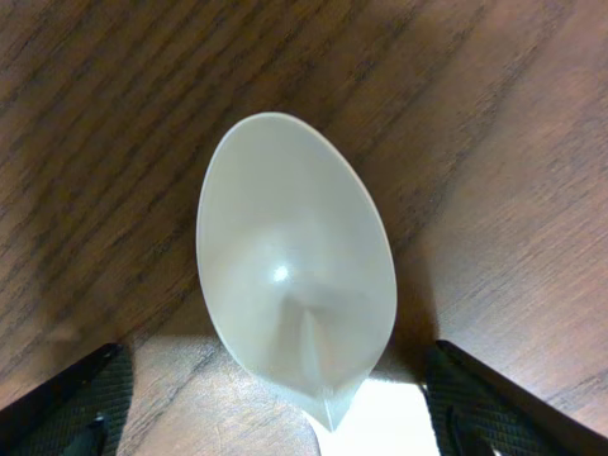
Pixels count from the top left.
Give the depth of pixel [522, 332] relative to the camera. In mm, please. Just the number.
Answer:
99
Between pixel [522, 332] and pixel [122, 18], what's the distance? In mm, please. Just the number.
Answer:
110
Looking at this photo, what's the depth of pixel [582, 181]? In mm, please. Just the number.
Answer:
91
